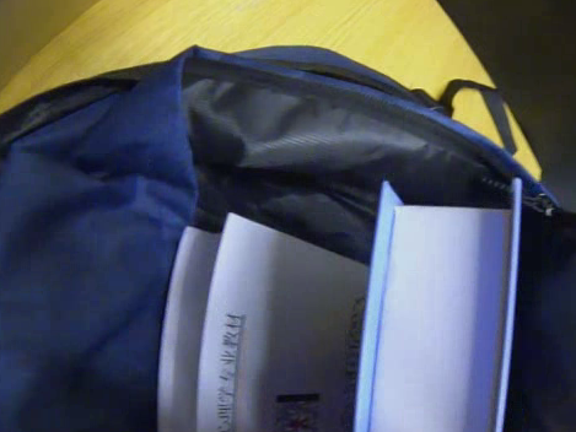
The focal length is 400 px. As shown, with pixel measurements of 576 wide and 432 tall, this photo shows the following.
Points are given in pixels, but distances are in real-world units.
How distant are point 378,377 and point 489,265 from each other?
4.6cm

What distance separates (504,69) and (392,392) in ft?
1.515

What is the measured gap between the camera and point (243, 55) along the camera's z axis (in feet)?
0.628

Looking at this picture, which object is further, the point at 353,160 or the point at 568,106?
the point at 568,106

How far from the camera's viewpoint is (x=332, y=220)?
0.193m

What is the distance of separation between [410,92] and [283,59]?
123 millimetres

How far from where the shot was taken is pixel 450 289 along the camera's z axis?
3.74 inches

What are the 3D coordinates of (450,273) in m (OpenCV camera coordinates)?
(0.043, 0.017, 0.097)

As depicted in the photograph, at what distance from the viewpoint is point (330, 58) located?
22.6 centimetres

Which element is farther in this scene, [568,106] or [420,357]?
[568,106]

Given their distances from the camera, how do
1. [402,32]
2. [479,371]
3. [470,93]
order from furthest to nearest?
[470,93] → [402,32] → [479,371]

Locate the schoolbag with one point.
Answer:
(75, 313)

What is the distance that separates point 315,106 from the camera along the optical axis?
149mm

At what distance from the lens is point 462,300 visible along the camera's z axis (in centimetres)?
9.2

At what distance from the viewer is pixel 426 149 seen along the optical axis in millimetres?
167

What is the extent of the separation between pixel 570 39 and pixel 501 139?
0.171 m

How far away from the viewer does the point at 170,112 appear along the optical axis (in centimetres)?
13.6

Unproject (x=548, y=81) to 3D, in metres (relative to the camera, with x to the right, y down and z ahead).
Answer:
(0.280, -0.205, 0.371)
